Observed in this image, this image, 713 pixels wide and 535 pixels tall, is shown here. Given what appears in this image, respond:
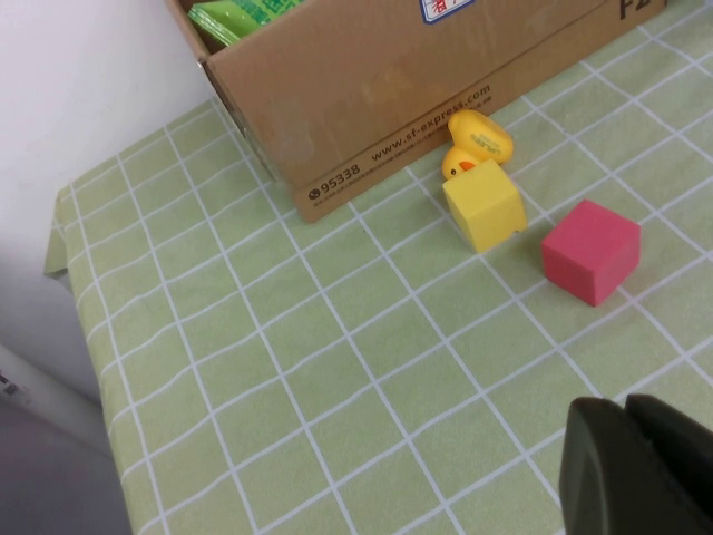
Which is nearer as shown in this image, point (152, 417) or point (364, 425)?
point (364, 425)

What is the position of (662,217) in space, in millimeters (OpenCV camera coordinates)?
(189, -35, 414)

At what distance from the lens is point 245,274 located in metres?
0.491

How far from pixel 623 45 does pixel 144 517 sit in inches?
18.29

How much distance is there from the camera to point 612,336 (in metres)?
0.382

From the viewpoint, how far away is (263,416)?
42.1 centimetres

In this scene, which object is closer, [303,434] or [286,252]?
[303,434]

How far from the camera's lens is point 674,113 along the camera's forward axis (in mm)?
455

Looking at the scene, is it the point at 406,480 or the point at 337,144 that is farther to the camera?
the point at 337,144

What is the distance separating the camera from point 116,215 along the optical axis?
57.5 centimetres

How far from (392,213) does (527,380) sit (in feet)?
0.525

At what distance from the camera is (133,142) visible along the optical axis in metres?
0.630

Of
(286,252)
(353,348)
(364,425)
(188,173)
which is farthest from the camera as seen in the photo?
(188,173)

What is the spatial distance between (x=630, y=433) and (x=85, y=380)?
81.0cm

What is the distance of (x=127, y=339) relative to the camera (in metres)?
0.491

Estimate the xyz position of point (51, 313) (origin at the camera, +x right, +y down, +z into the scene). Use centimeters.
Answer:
(-32.3, 4.1, 72.9)

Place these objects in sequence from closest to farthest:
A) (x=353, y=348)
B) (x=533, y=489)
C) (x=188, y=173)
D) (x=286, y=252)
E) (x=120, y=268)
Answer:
(x=533, y=489)
(x=353, y=348)
(x=286, y=252)
(x=120, y=268)
(x=188, y=173)

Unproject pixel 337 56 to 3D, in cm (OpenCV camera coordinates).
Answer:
(-0.9, -13.1, 40.2)

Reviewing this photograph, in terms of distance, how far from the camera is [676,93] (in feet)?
1.523

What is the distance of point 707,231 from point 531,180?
11.3cm

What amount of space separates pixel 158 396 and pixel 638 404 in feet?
1.291

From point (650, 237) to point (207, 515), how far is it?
12.24 inches

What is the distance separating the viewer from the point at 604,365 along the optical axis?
375 mm
